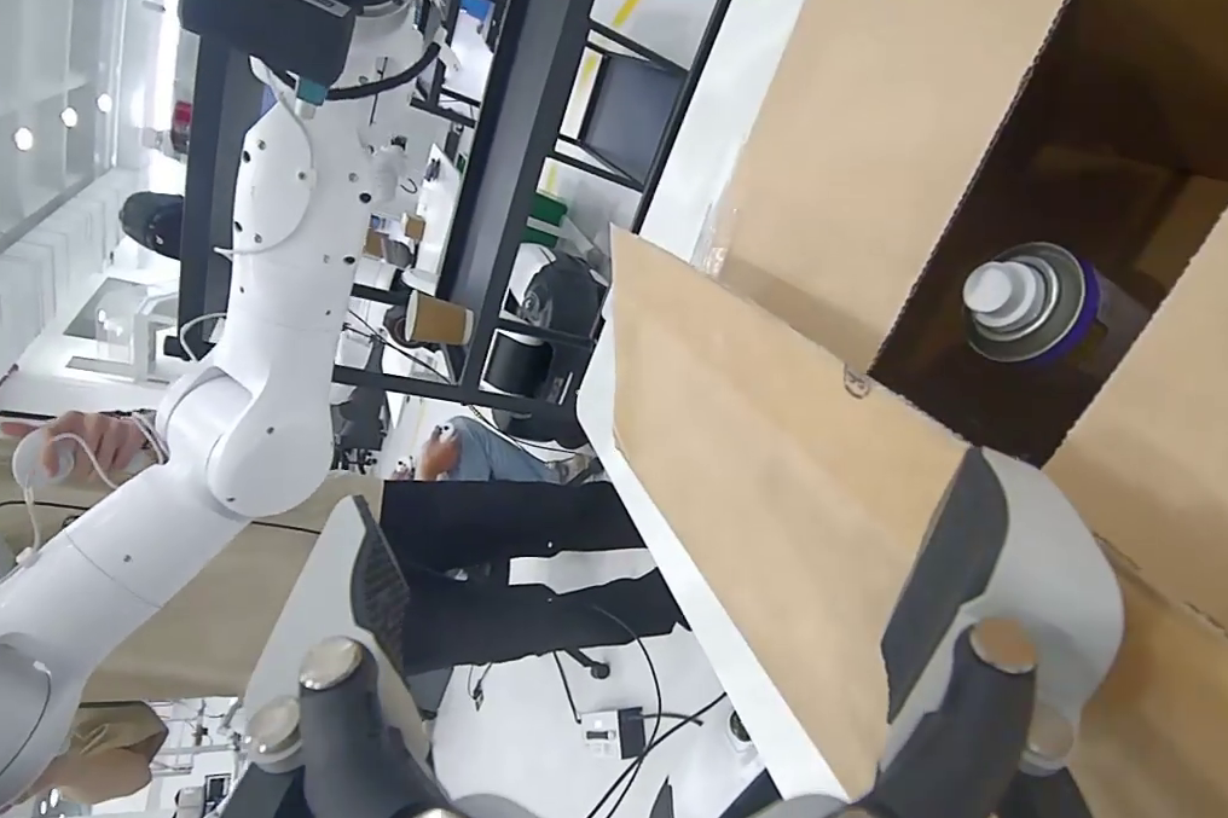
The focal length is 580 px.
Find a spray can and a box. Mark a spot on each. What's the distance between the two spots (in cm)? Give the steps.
Spray can: at (1038, 305), depth: about 18.0 cm
Box: at (1183, 83), depth: about 16.9 cm
Offset in the image plane: about 8.6 cm
Depth offset = 18.0 - 16.9 = 1.1 cm
Total distance = sqrt(offset in the image plane^2 + depth offset^2) = sqrt(8.6^2 + 1.1^2) = 8.7 cm
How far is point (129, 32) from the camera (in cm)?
354.8
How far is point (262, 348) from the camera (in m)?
0.413
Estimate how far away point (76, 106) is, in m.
3.589
